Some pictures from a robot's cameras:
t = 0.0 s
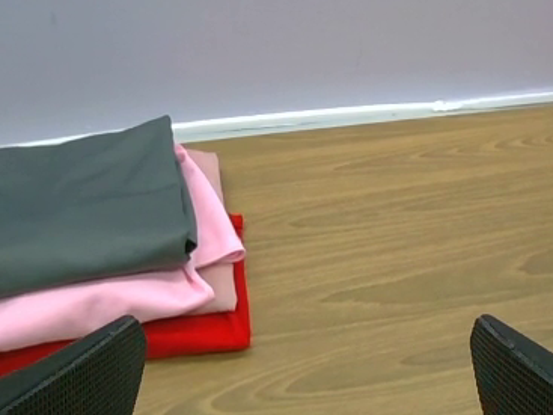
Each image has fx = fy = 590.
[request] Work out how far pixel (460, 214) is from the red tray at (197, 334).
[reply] 0.287 meters
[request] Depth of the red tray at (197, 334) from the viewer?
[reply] 0.451 meters
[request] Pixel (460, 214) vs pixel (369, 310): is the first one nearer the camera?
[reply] nope
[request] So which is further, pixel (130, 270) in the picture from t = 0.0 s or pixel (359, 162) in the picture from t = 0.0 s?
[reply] pixel (359, 162) in the picture from t = 0.0 s
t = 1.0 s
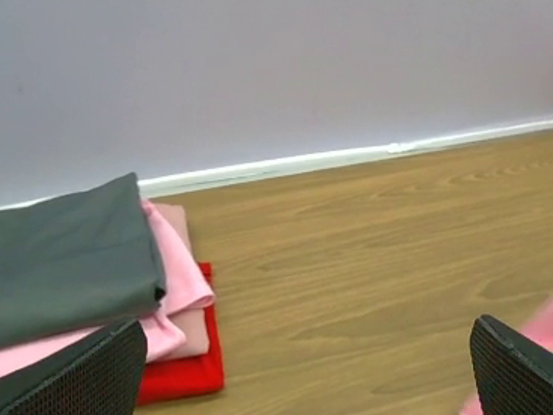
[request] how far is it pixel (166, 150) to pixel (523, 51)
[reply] 0.448 meters
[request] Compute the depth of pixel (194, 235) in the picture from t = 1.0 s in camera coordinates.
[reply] 0.626 meters
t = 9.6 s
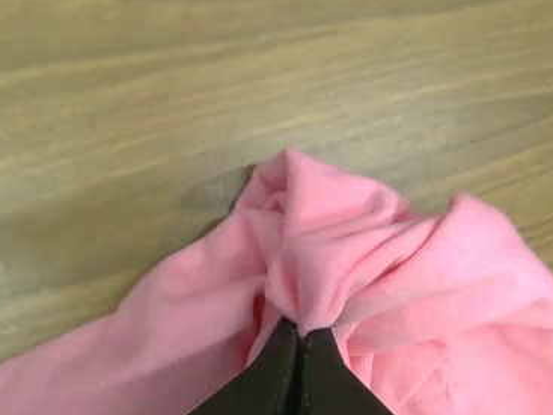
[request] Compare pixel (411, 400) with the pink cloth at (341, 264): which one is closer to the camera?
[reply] the pink cloth at (341, 264)
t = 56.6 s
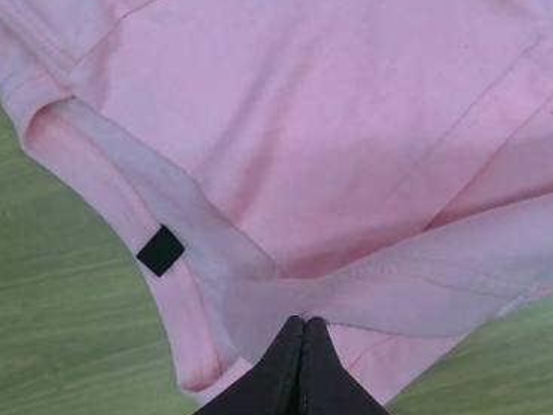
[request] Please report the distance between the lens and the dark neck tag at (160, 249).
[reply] 0.290 meters
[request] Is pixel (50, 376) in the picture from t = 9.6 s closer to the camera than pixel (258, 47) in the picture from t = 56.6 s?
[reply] yep
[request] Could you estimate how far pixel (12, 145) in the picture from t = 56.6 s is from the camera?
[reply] 0.299 meters
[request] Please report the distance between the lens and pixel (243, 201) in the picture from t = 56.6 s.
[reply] 0.285 meters
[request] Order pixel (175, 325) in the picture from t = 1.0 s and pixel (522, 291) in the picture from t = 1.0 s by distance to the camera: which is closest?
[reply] pixel (175, 325) in the picture from t = 1.0 s
